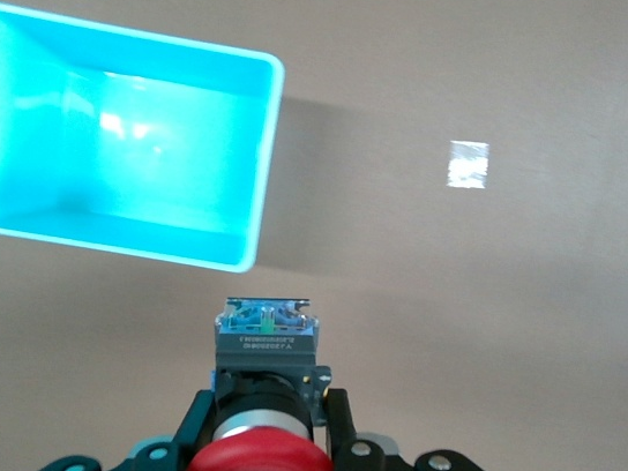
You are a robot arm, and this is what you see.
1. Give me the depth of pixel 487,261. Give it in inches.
12.1in
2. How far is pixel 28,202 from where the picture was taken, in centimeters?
25.6cm
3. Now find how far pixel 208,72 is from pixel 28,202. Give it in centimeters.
13.1cm
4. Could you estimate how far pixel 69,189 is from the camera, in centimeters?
28.4cm
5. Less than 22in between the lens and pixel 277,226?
Yes
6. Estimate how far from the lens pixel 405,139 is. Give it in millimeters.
295mm
